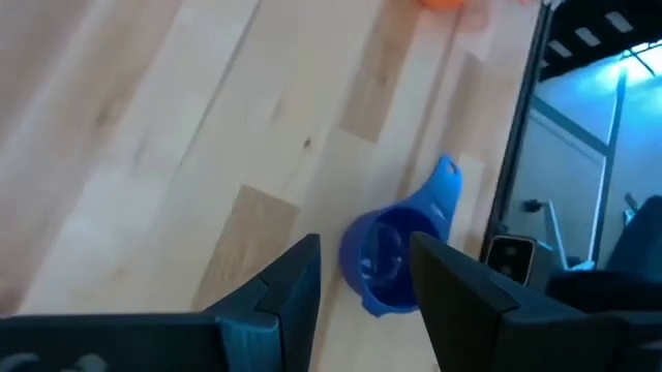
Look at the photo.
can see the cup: yes
